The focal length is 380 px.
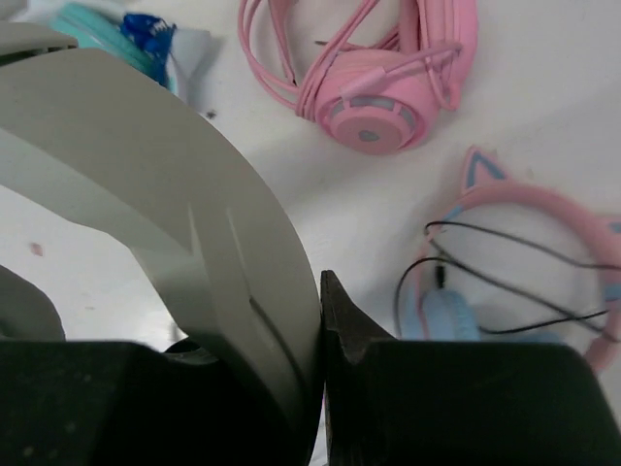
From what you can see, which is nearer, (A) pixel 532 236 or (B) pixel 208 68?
(A) pixel 532 236

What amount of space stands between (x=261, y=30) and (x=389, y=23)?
127mm

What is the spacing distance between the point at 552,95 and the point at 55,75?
413 millimetres

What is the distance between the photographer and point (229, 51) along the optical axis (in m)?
0.383

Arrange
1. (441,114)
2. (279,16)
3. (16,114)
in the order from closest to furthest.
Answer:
(16,114) → (279,16) → (441,114)

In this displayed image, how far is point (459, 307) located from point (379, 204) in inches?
4.78

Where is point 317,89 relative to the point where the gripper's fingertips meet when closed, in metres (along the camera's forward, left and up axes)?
(0.147, -0.005, 0.128)

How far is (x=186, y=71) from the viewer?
354 mm

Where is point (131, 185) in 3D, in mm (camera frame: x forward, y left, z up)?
(64, 32, 8)

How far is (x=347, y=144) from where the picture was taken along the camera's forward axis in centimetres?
33.3

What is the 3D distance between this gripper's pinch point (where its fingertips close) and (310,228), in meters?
0.219

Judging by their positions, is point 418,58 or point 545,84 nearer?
point 418,58

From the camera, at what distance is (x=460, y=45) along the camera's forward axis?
274 mm

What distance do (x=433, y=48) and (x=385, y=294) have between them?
21.2 cm

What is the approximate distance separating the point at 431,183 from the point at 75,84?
0.333m

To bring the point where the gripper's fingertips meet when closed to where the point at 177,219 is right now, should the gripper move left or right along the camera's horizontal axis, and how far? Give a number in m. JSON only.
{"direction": "left", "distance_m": 0.020}

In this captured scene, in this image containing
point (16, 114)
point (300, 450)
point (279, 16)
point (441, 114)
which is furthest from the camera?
point (441, 114)

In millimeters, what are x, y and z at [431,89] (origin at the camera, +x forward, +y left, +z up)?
(281, -83, 104)

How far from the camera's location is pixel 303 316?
0.322 ft

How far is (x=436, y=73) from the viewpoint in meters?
0.281

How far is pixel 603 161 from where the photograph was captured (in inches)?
13.98

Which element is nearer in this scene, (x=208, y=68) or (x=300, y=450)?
(x=300, y=450)

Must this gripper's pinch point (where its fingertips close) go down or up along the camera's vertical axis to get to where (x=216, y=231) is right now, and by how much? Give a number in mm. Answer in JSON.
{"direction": "up", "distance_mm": 19}

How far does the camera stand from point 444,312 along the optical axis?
11.50 inches

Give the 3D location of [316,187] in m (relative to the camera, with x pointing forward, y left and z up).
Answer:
(0.369, 0.002, 0.041)

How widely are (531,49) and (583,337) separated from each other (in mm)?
275

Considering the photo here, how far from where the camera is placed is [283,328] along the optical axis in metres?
0.086
